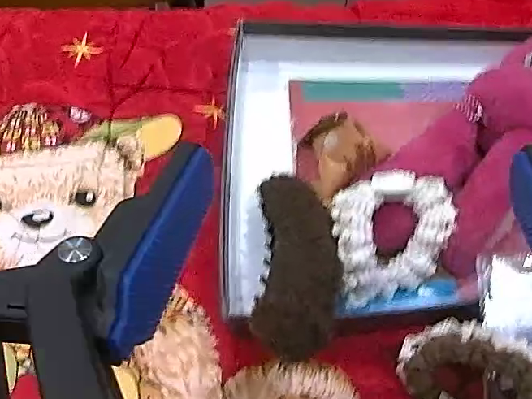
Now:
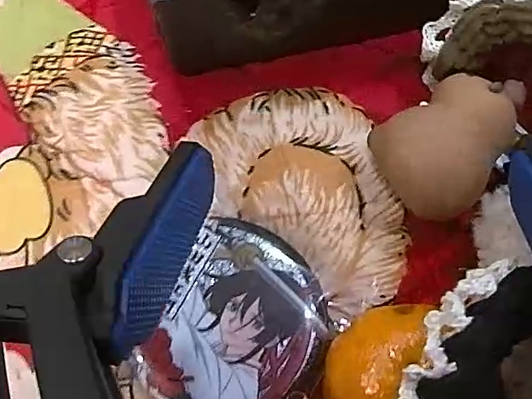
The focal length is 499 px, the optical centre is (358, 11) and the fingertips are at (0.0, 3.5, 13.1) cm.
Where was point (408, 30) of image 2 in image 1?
[397, 332]
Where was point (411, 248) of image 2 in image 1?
out of view
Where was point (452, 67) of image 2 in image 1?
[413, 372]
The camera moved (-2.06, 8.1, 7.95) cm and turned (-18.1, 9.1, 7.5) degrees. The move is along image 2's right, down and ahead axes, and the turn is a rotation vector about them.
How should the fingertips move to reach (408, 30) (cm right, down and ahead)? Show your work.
Same point in image 1: (397, 332)
Lens distortion: too large to triangulate
Estimated depth ≈ 17.9 cm
Right of the camera = (x - centre x) × depth / focal length = (408 - 358) × 17.9 / 499 = 1.8 cm
Down from the camera = (y - centre y) × depth / focal length = (30 - 11) × 17.9 / 499 = 0.7 cm
From the fingertips = (right, down, depth) - fingertips = (1.8, 0.7, 17.9) - (0.0, 3.5, 13.1) = (1.8, -2.8, 4.8) cm
Between the fingers? no
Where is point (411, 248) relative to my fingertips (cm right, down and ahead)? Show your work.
Same point in image 1: out of view, so can't triangulate
Estimated depth ≈ 13.3 cm
Right of the camera ≈ 1.5 cm
Down from the camera ≈ 6.9 cm
From the fingertips = (right, down, depth) - fingertips = (1.5, 6.9, 13.3) - (0.0, 3.5, 13.1) = (1.5, 3.4, 0.2) cm
Between the fingers? no
